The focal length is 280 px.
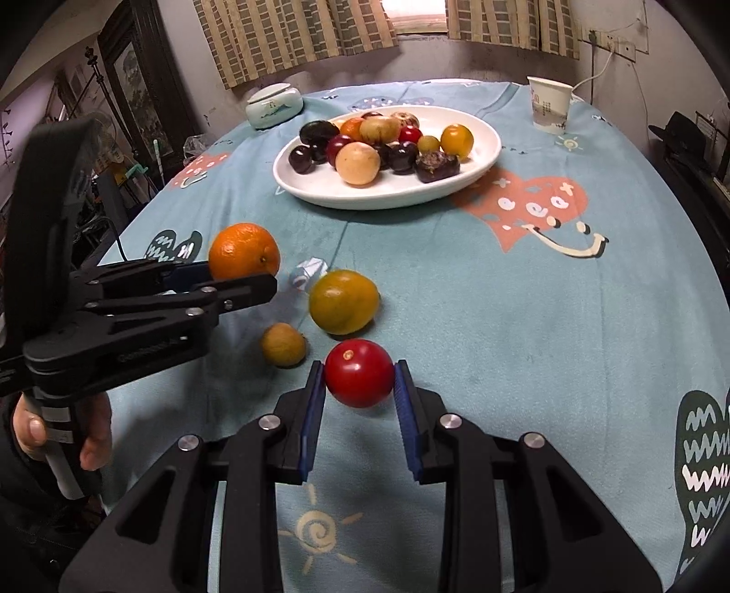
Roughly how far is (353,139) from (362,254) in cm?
15.8

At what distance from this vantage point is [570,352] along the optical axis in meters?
0.13

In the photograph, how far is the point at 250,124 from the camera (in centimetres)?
54.0

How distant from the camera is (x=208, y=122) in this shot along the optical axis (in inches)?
50.16

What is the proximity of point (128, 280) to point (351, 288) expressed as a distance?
0.456 ft

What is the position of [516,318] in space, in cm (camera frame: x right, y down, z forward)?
(9.5, 1.3, 15.4)

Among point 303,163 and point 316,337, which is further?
point 303,163

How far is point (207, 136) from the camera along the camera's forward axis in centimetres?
102.3

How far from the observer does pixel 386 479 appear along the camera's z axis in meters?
0.12

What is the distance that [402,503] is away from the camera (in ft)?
0.36

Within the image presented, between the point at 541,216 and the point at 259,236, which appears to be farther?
the point at 541,216

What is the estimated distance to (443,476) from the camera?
0.203ft

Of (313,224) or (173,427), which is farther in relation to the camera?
(313,224)

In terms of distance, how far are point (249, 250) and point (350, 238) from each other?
0.09 meters

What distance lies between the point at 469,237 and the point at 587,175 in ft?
0.64

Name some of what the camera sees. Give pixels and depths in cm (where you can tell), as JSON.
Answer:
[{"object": "red tomato", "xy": [360, 372], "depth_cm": 10.8}, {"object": "small tan round fruit", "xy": [283, 344], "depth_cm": 16.2}, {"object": "pale lidded ceramic jar", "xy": [273, 105], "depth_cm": 48.4}, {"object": "paper cup", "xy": [550, 109], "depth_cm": 26.2}, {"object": "teal tablecloth", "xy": [524, 319], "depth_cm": 15.2}, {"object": "white oval plate", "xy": [483, 154]}]

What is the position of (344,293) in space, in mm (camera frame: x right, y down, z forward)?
(-10, -2, 158)

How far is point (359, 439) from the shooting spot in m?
0.14
